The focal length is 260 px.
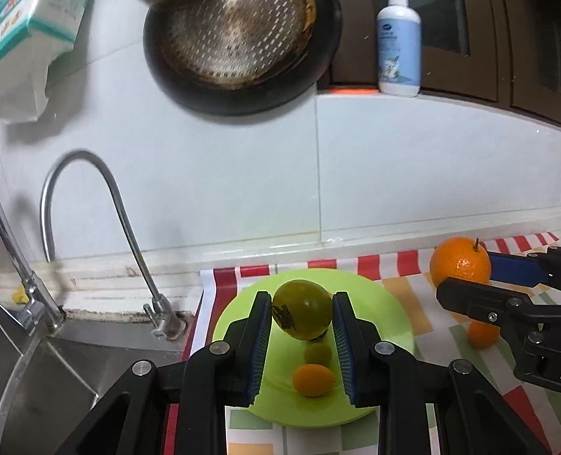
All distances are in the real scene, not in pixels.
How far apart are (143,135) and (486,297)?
1.224 feet

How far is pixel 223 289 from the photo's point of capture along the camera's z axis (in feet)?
1.208

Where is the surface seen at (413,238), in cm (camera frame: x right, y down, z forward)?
(20.2, 1.6, 36.5)

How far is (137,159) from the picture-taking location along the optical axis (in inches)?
12.12

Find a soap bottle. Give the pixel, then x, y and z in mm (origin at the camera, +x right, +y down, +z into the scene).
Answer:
(398, 41), at (146, -242, 249)

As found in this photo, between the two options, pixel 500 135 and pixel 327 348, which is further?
pixel 500 135

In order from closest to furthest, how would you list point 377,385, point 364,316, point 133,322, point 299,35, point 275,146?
point 377,385
point 299,35
point 364,316
point 275,146
point 133,322

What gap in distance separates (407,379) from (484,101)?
0.513m

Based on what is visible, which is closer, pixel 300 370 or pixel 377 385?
pixel 377 385

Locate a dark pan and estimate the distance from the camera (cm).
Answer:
(241,33), 20.7 cm

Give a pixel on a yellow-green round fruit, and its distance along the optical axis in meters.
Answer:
(302, 308), 0.109 meters

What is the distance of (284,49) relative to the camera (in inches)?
8.64

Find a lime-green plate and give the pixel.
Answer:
(234, 314)

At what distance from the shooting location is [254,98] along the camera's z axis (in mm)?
258

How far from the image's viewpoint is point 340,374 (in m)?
0.228

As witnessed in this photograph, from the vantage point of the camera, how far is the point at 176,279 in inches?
14.92

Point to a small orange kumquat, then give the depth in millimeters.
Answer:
(313, 379), 203 millimeters

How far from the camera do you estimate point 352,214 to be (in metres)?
0.359

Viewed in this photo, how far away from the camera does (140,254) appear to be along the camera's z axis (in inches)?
10.50

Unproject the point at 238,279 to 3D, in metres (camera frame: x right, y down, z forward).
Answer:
(-0.060, 0.075, 0.369)

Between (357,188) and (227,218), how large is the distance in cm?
18.1

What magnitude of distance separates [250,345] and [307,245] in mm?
295

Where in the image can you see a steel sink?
[48,369]
